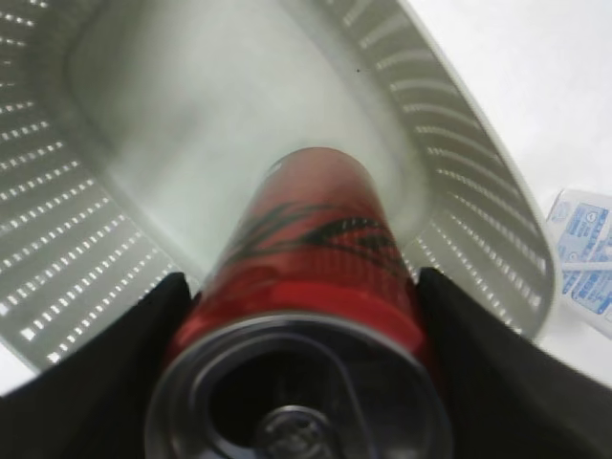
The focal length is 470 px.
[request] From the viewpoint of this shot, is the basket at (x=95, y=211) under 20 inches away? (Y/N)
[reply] Y.
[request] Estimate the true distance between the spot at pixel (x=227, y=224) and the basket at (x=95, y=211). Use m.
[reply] 0.074 meters.
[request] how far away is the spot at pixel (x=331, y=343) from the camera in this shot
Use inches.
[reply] 3.0 inches.
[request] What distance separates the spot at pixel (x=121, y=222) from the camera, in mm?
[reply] 275 millimeters.
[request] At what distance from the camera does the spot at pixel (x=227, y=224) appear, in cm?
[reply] 27.6 centimeters.
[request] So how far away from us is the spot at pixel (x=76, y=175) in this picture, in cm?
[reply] 26.3 centimeters.
